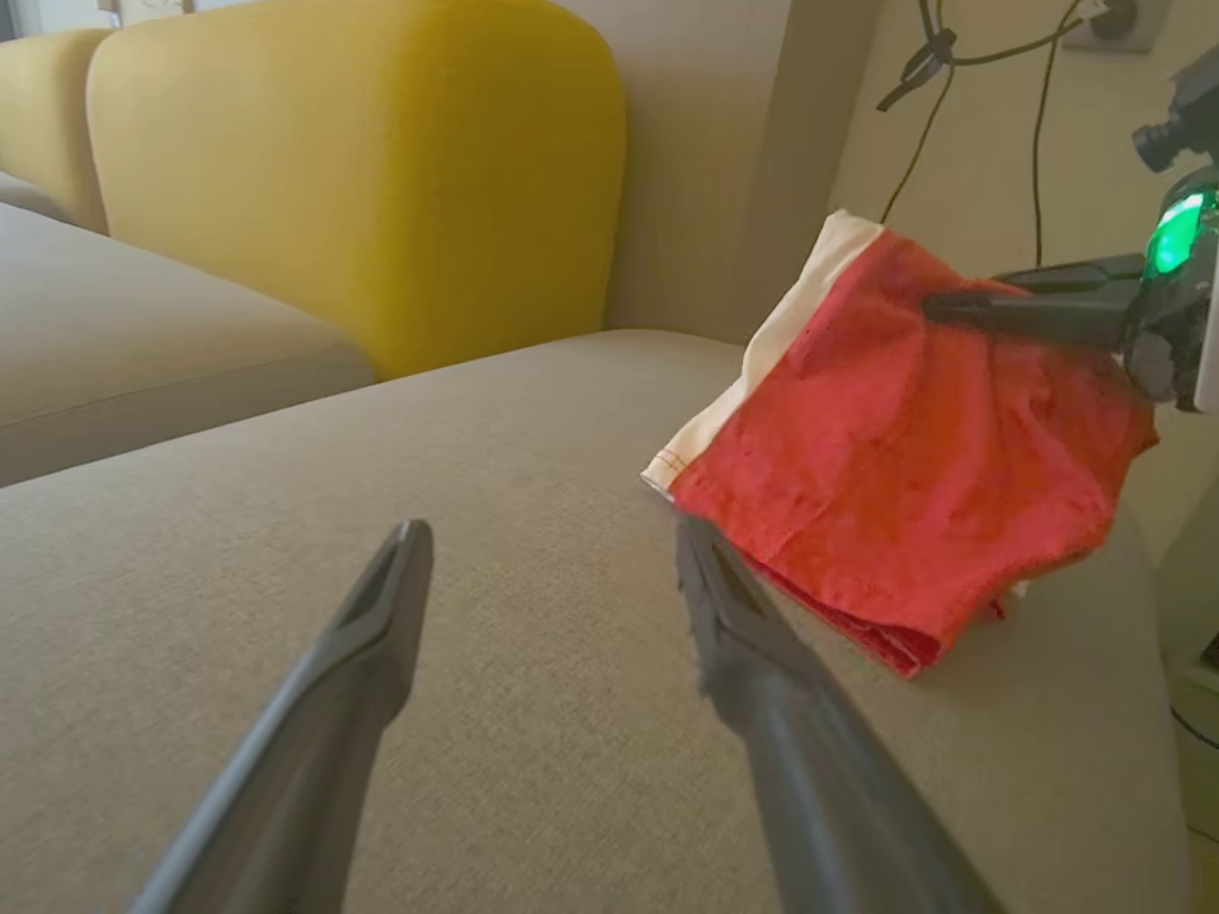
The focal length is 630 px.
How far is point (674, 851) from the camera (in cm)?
16.4
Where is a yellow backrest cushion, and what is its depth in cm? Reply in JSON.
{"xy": [347, 164], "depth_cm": 64.5}
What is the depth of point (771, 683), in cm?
7.3
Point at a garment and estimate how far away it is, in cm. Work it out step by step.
Pixel: (880, 458)
Edge pixels: (788, 349), (1057, 566)
Size in the image = √((1057 − 788)² + (566 − 349)²) = 346 px
True size ≈ 13.5 cm
Distance = focal length × true size ÷ size in the image = 630 × 13.5 ÷ 346 = 24.6 cm
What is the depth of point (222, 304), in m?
0.659
